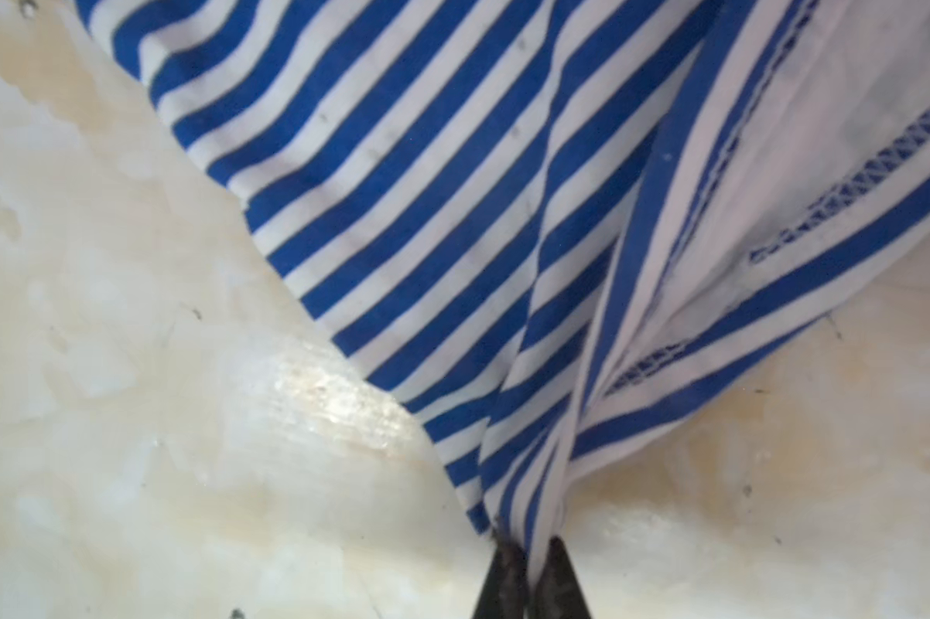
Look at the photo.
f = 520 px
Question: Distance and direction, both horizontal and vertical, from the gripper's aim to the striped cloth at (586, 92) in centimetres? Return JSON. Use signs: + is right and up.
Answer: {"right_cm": 1.1, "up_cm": 7.3}

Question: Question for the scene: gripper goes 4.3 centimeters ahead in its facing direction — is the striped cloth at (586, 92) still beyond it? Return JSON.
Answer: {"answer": false}

